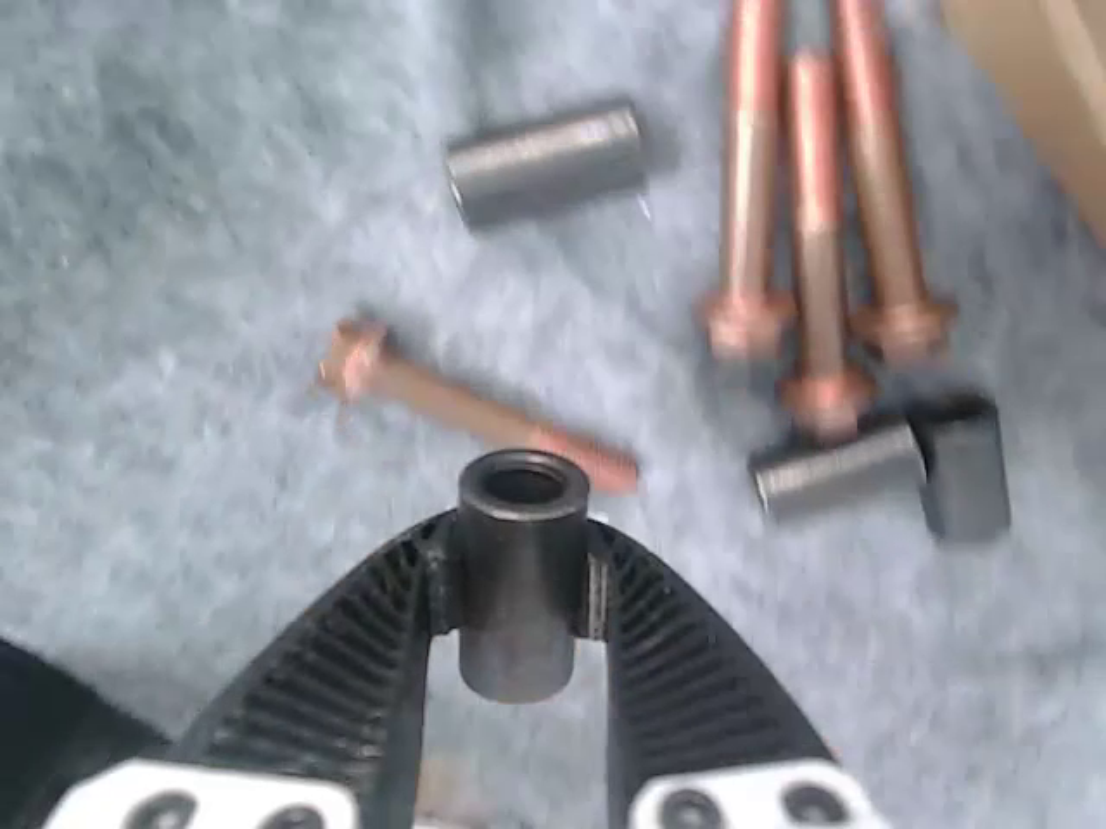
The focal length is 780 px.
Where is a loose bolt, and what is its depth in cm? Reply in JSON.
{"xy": [467, 408], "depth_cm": 18.4}
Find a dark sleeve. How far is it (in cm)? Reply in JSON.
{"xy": [519, 607], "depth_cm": 11.4}
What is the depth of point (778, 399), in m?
0.182
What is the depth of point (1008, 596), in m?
0.207
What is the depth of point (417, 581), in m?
0.110
